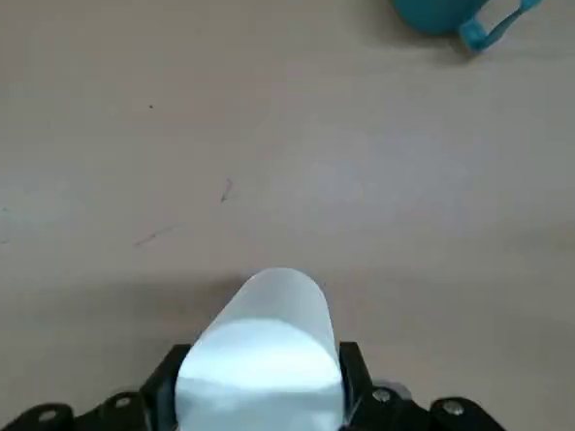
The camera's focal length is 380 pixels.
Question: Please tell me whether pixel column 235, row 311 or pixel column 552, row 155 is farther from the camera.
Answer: Pixel column 552, row 155 is deeper.

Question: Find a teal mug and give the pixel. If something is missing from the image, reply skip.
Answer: column 453, row 14

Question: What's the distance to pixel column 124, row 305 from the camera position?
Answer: Maybe 12.3 in.

